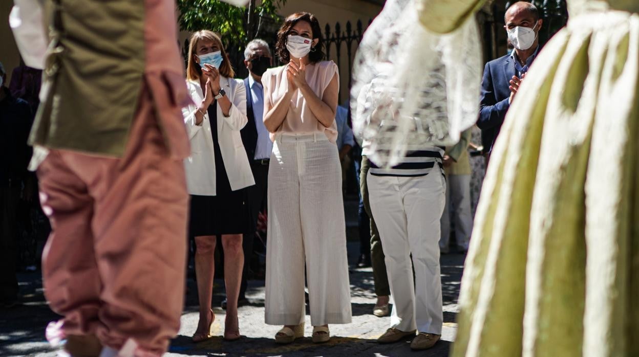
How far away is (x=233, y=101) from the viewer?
18.4 feet

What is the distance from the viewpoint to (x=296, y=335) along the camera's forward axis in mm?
5422

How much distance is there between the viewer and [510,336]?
2.24m

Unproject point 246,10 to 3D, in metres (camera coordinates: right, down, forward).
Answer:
(-0.77, -1.77, 8.72)

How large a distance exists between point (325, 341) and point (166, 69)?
119 inches

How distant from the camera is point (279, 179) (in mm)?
5422

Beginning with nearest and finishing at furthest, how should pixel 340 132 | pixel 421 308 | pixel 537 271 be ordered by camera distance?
pixel 537 271 → pixel 421 308 → pixel 340 132

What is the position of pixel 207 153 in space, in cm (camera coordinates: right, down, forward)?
(-73, -17, 545)

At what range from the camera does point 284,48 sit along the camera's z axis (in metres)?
5.59

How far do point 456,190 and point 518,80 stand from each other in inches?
256

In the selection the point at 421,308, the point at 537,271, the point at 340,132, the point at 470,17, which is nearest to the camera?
the point at 537,271

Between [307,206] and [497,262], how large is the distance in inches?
124

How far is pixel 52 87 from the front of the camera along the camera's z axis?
8.34ft

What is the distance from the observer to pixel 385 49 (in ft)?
9.02

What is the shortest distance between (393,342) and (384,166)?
4.04 ft

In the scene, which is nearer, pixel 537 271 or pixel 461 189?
pixel 537 271

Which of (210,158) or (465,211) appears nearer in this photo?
(210,158)

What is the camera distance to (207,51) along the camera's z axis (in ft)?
18.0

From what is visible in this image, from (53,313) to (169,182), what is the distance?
176 inches

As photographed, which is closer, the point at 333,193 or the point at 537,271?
the point at 537,271

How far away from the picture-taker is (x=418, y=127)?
9.49 feet

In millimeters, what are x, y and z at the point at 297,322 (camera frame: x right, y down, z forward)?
(-145, 939, 5387)

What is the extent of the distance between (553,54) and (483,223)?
516 mm
